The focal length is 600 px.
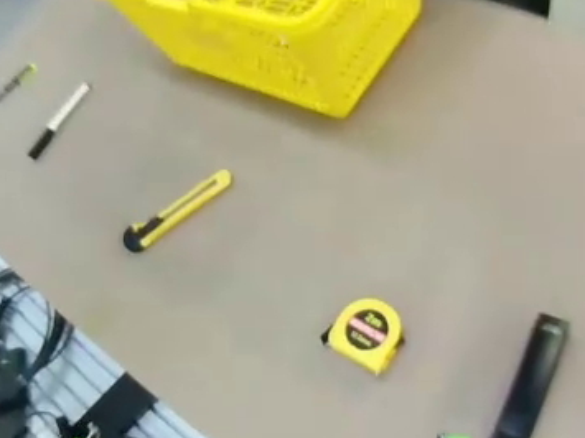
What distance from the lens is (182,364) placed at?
585 mm

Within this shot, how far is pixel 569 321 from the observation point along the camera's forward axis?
490mm

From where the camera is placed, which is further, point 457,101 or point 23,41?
point 23,41

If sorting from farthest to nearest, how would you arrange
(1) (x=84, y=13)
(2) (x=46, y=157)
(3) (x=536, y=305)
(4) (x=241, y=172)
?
(1) (x=84, y=13) → (2) (x=46, y=157) → (4) (x=241, y=172) → (3) (x=536, y=305)

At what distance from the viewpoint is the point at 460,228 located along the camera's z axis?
563 mm

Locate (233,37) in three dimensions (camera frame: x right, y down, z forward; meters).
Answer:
(-0.058, -0.185, 0.586)

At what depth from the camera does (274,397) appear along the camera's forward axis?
0.540 metres

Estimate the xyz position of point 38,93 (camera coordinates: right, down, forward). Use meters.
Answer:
(-0.398, -0.205, 0.877)

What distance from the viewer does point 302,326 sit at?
1.856 ft

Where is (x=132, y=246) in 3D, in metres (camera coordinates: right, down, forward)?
(-0.180, 0.030, 0.659)

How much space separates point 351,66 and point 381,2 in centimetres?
7.5

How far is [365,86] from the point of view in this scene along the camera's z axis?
649 mm

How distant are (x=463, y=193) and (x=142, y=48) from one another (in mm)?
517

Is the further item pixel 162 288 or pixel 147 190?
pixel 147 190

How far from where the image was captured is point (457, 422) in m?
0.482

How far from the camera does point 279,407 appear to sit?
53.4cm

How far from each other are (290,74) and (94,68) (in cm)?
39.6

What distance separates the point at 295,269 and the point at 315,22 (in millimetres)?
243

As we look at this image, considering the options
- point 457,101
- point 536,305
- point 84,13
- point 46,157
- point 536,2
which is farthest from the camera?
point 84,13

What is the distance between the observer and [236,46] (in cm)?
60.3

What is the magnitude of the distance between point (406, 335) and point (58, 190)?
494 mm

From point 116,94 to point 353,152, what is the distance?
1.214 ft

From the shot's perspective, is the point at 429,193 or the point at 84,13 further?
the point at 84,13
